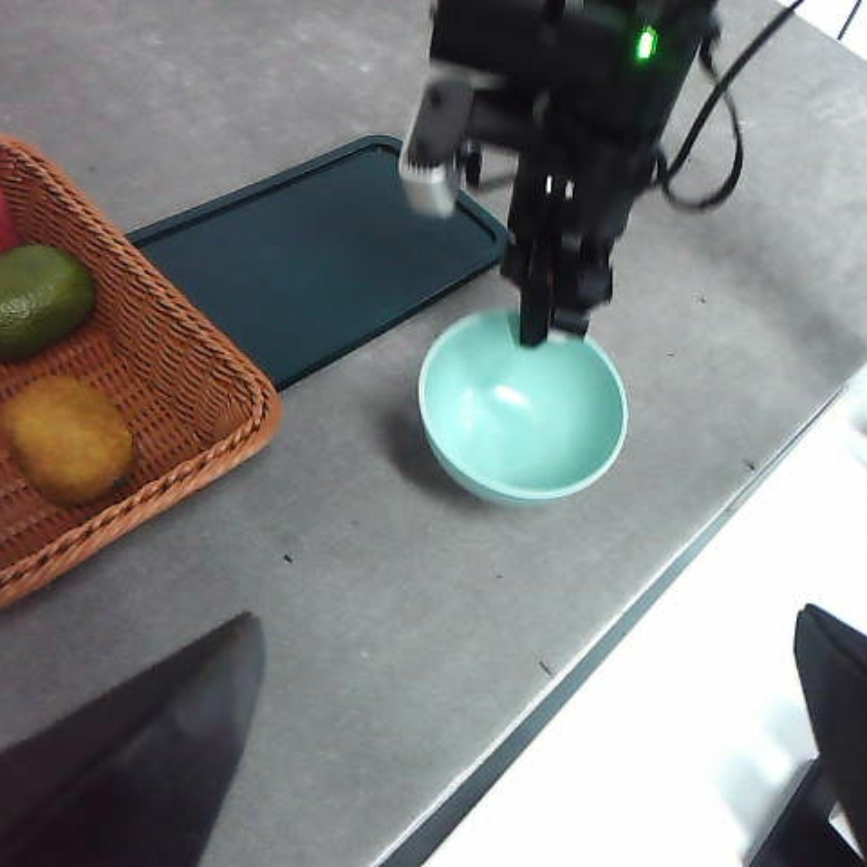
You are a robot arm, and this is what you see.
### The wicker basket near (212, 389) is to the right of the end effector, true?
No

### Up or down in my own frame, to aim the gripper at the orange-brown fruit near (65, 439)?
Down

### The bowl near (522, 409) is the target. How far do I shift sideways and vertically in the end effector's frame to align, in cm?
Left: 0.7 centimeters and down: 9.9 centimeters

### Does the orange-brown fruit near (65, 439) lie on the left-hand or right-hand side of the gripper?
Left

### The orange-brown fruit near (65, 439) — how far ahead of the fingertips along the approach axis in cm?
28.6 centimeters

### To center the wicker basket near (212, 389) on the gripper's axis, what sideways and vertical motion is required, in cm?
Left: 18.3 centimeters and down: 6.9 centimeters

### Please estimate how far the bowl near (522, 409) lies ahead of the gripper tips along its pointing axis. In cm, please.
39.8 centimeters

